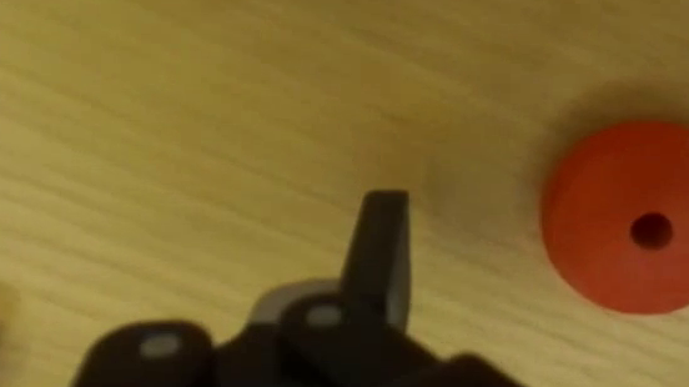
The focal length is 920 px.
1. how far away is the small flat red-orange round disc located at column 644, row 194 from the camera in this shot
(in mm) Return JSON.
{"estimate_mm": 153}
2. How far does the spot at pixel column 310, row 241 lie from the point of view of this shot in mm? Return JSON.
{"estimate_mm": 178}
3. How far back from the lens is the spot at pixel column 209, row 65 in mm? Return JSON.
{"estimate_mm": 163}
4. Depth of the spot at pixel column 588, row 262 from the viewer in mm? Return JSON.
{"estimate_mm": 161}
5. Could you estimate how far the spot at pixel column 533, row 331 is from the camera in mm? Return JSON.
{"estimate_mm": 181}
